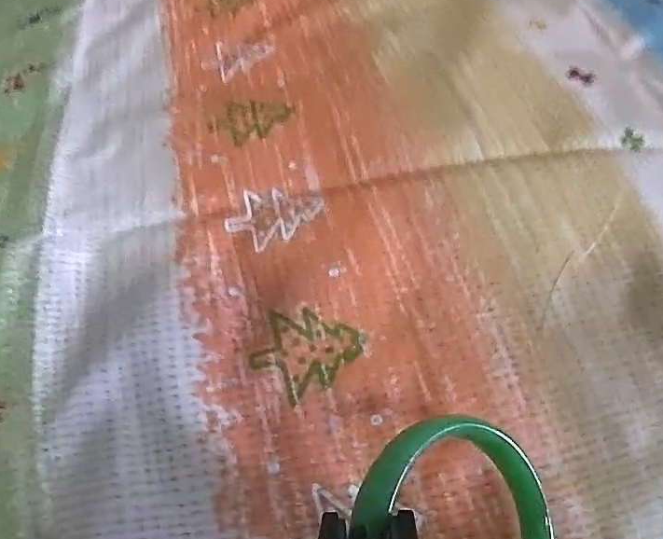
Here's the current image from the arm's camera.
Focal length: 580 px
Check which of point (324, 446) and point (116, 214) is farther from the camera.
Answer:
Point (116, 214).
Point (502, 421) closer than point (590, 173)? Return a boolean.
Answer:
True
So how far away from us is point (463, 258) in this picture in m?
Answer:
0.231 m.
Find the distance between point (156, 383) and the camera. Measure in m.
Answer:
0.197 m.
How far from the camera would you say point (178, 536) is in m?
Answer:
0.165 m.
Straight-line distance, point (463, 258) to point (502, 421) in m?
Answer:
0.071 m.
